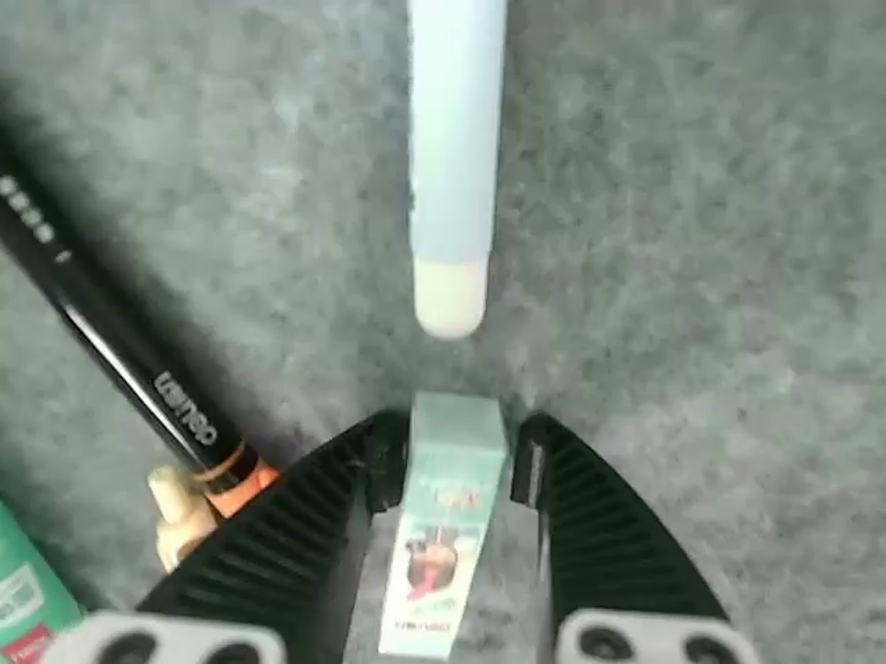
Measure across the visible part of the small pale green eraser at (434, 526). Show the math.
Real size ≈ 1.6 cm
Endpoints: (397, 521), (485, 534)
Apparent size = sqrt((485 - 397)^2 + (534 - 521)^2) = 89 px
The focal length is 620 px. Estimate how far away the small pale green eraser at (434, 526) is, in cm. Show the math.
Distance from the camera = focal length * real size / apparent size = 620 * 1.6 / 89 = 11.1 cm
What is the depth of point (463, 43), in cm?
7.7
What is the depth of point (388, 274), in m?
0.104
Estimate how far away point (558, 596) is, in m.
0.081
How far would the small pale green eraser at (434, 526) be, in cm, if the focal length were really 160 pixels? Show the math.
Distance from the camera = focal length * real size / apparent size = 160 * 1.6 / 89 = 2.9 cm
